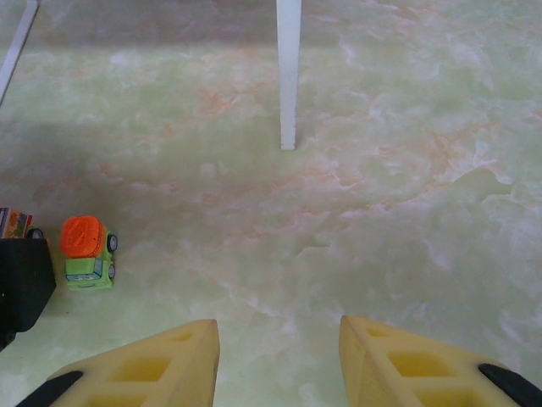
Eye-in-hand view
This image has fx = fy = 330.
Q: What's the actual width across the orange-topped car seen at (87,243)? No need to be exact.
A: around 36 mm
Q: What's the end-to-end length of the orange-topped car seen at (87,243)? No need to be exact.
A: around 52 mm
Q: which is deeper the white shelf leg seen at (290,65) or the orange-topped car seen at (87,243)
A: the orange-topped car
